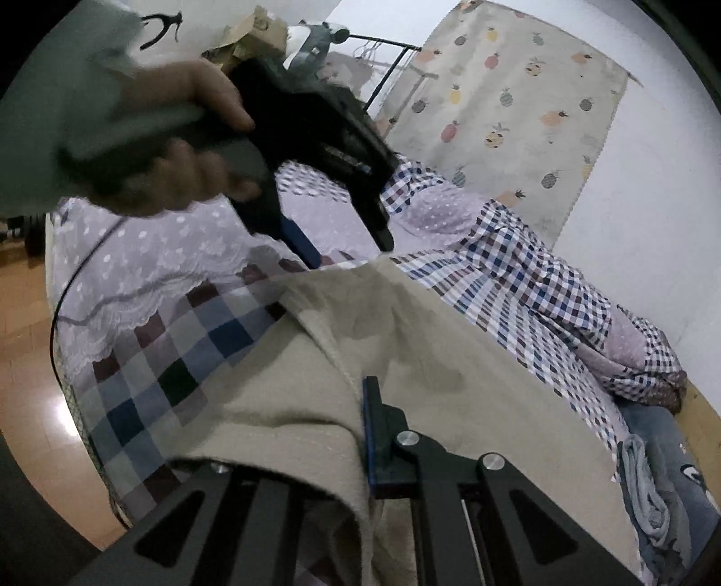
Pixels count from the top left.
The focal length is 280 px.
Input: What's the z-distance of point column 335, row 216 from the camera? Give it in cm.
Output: 54.5 centimetres.
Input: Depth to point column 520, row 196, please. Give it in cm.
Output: 112.0 centimetres.
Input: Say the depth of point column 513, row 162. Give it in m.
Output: 1.085 metres.
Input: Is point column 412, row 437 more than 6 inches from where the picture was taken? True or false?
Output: False.
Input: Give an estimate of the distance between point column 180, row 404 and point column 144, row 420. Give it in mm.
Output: 27 millimetres.
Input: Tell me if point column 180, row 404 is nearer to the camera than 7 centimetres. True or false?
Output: False.
